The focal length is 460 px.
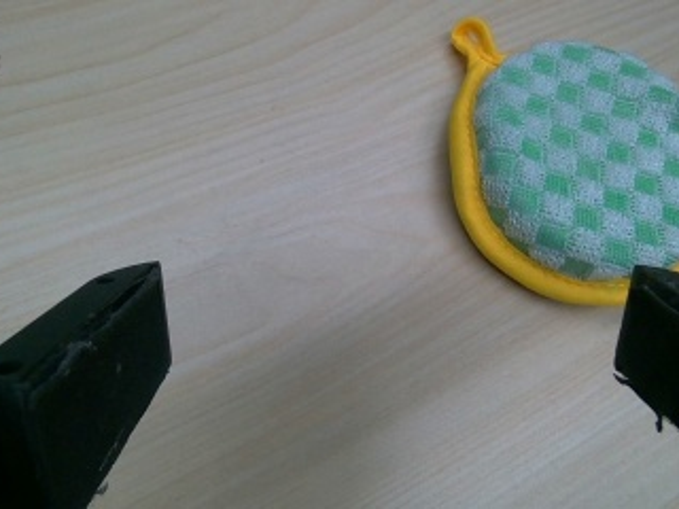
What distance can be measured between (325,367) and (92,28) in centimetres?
18.3

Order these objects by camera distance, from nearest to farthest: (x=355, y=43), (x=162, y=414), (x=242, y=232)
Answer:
(x=162, y=414) < (x=242, y=232) < (x=355, y=43)

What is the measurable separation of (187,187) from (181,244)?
0.081ft

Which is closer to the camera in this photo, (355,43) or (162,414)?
(162,414)

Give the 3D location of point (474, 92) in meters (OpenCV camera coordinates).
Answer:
(0.059, -0.071, 0.200)

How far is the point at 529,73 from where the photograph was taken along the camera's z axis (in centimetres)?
19.1

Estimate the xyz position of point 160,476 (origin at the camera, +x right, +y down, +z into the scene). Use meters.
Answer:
(-0.059, 0.073, 0.153)

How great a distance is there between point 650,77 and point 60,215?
0.811ft

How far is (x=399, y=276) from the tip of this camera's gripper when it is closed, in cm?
7.1

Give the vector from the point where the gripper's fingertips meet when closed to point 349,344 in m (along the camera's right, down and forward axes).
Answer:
(-0.009, 0.026, 0.060)

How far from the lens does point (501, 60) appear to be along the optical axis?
0.21 meters

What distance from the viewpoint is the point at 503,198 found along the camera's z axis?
0.17 m

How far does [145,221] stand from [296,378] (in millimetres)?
84

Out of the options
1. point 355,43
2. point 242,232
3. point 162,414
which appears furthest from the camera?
point 355,43

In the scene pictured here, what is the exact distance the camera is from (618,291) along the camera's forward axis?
174mm

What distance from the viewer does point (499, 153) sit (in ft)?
0.58

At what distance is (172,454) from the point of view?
0.509ft

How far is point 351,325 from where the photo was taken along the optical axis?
0.575 feet

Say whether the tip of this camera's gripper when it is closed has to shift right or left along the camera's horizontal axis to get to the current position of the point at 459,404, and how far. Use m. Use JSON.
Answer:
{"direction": "right", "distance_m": 0.032}

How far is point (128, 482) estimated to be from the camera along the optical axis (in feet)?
0.50

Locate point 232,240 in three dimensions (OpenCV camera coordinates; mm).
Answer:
(-42, -5, 182)

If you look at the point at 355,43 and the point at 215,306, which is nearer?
the point at 215,306

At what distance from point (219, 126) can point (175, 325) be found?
0.283ft

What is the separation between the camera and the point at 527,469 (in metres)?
0.16

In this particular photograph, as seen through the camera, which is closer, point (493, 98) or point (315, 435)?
point (315, 435)

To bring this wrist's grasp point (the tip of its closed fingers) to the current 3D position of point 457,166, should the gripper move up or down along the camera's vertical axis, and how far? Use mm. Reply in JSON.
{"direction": "up", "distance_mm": 43}

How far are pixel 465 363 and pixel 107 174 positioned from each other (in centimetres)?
16.0
